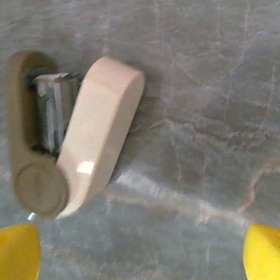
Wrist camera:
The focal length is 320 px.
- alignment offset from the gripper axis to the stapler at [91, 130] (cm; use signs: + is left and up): 1.8, 1.9
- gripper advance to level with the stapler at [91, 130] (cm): 3.3
